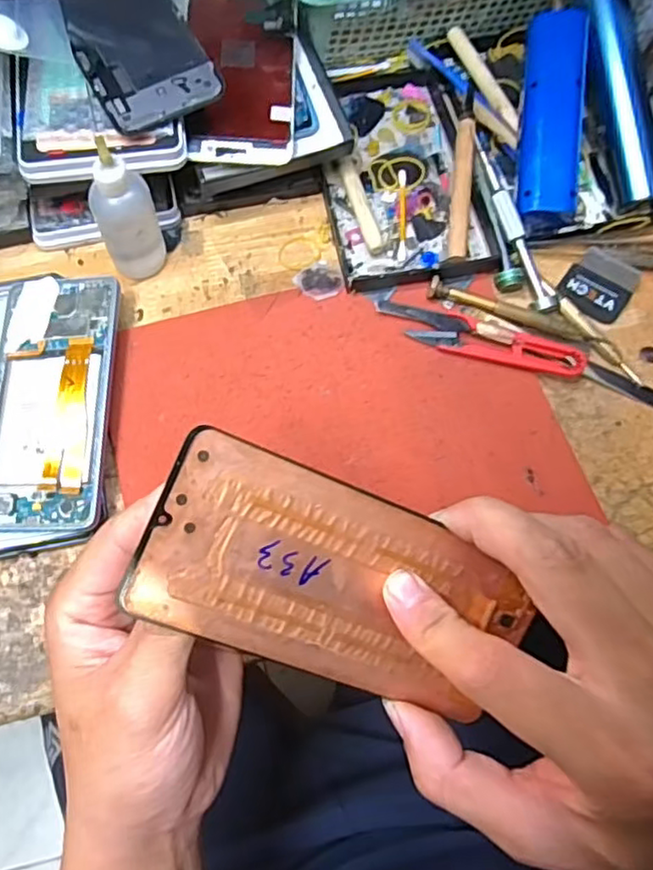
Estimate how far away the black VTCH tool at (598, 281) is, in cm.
40.5
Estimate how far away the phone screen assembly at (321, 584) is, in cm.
23.0
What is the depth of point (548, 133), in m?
0.39
